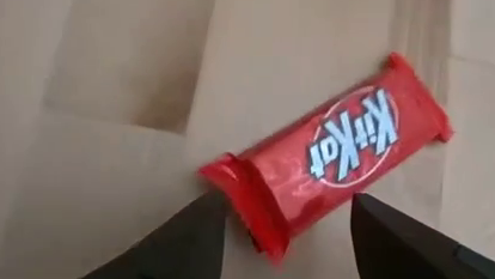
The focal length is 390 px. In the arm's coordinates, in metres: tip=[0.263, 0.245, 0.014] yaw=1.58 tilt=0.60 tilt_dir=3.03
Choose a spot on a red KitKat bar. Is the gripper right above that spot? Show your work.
Red KitKat bar: pixel (303, 171)
Going straight down, the gripper lands at: (289, 207)
Offset right in the picture ≈ 0.005 m
Offset up in the picture ≈ 0.011 m
Picture right, in the arm's axes = (cos(yaw), sin(yaw)) = (cos(1.58), sin(1.58)) = (-0.009, 1.000)
Picture up, in the arm's axes = (-sin(yaw), cos(yaw)) = (-1.000, -0.009)
Move = offset right × picture right + offset up × picture up = 0.005 × (-0.009, 1.000) + 0.011 × (-1.000, -0.009) = (-0.011, 0.005) m
New position = tip + move = (0.263, 0.245) + (-0.011, 0.005) = (0.252, 0.250) m
Distance to move = √((-0.011)² + 0.005²) = 0.012 m
Lined up (within 0.02 m)? 0.012 < 0.02, so yes
